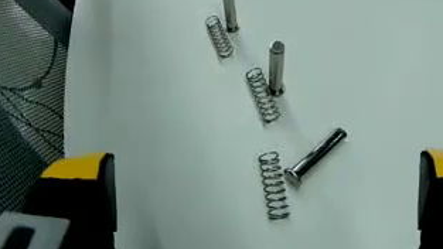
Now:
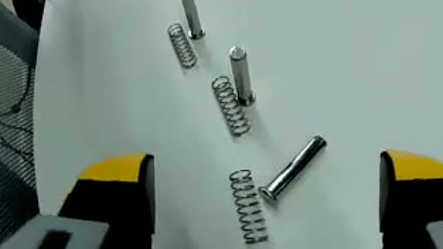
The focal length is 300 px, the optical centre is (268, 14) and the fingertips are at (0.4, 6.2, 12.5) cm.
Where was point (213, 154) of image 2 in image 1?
[243, 137]
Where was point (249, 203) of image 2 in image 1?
[275, 182]
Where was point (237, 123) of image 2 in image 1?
[268, 111]
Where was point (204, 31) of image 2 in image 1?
[238, 26]
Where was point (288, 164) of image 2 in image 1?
[311, 150]
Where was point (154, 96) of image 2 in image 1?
[190, 82]
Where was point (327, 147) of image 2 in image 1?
[347, 138]
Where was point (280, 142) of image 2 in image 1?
[306, 130]
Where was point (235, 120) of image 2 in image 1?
[267, 108]
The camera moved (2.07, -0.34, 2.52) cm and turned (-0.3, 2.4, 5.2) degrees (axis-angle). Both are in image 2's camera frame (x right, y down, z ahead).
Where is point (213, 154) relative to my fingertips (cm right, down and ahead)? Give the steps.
Same point in image 1: (243, 137)
Lens distortion: too large to triangulate
Estimated depth ≈ 20.0 cm
Right of the camera ≈ -4.1 cm
Down from the camera ≈ 10.3 cm
From the fingertips = (right, down, depth) - fingertips = (-4.1, 10.3, 20.0) - (0.4, 6.2, 12.5) = (-4.5, 4.1, 7.5) cm
Between the fingers? no
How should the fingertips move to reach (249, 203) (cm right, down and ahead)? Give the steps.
Same point in image 1: (275, 182)
Lens distortion: too large to triangulate
Estimated depth ≈ 17.0 cm
Right of the camera ≈ -1.3 cm
Down from the camera ≈ 12.5 cm
From the fingertips = (right, down, depth) - fingertips = (-1.3, 12.5, 17.0) - (0.4, 6.2, 12.5) = (-1.7, 6.3, 4.5) cm
Between the fingers? no
